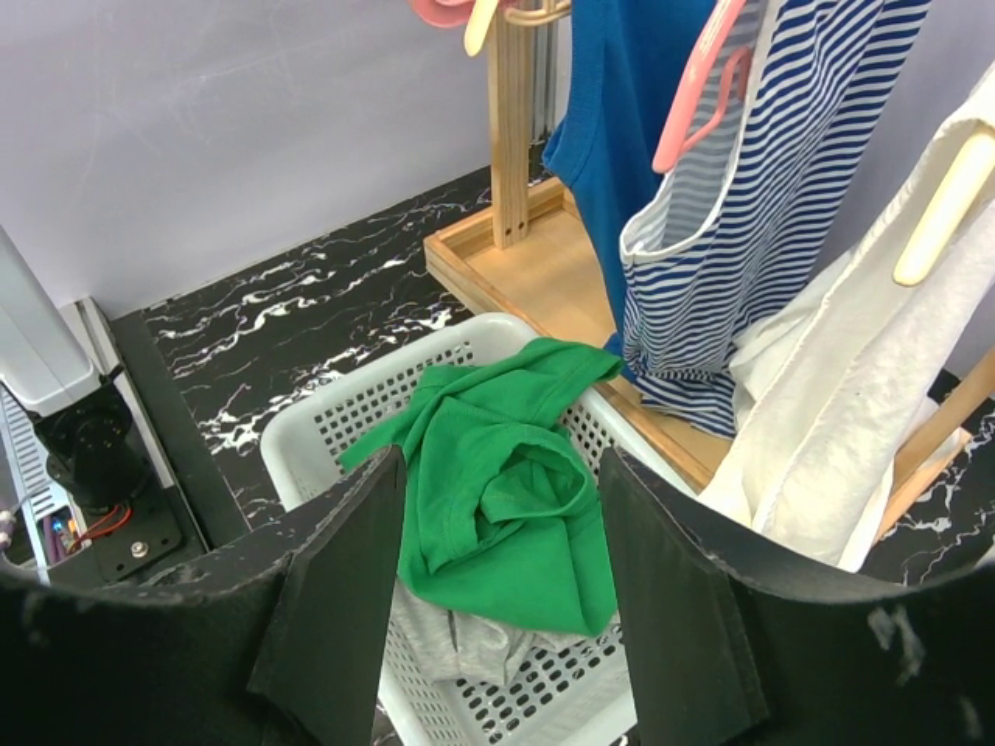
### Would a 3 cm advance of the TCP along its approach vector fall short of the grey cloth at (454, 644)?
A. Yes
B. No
A

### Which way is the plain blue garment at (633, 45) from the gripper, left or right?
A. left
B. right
B

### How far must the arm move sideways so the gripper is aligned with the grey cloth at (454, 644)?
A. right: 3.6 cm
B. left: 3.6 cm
B

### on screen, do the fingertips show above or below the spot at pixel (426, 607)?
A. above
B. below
A

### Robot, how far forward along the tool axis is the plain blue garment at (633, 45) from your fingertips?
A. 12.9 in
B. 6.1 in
A

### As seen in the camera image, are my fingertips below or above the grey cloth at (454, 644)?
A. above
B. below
A

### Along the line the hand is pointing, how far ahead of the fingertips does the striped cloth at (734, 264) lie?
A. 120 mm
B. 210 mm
B

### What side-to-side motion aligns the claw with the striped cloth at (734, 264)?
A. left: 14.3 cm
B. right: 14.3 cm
B

